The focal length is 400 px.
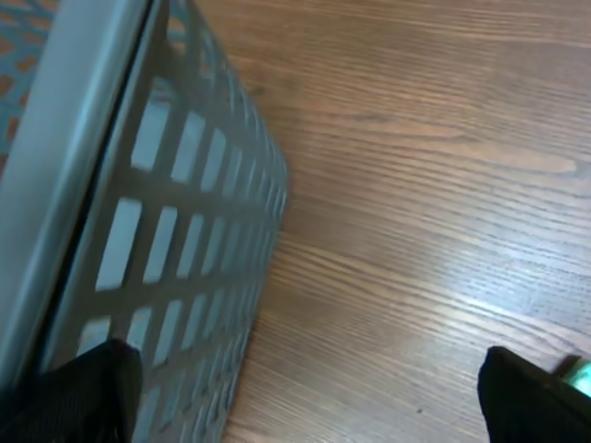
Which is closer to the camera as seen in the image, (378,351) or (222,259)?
(222,259)

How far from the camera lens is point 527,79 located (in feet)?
1.012

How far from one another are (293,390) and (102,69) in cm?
30.4

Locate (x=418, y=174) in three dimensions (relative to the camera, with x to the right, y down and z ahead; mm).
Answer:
(100, -39, 324)

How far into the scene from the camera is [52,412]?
0.222 ft

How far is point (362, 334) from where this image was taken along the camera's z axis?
12.77 inches

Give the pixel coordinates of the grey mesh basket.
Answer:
(95,222)

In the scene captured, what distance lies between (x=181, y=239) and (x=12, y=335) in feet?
0.250

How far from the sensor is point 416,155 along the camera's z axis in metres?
0.326

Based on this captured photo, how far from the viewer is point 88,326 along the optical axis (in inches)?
4.01

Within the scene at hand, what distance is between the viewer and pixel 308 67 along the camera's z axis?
358mm

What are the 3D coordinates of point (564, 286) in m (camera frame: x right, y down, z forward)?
(0.199, 0.048, 0.288)

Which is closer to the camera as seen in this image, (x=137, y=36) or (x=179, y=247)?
(x=137, y=36)

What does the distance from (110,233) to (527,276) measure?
0.297m

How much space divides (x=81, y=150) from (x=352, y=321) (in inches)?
10.76

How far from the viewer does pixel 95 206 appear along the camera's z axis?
0.095 metres

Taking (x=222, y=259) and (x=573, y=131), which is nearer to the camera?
(x=222, y=259)

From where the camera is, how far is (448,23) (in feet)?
1.078
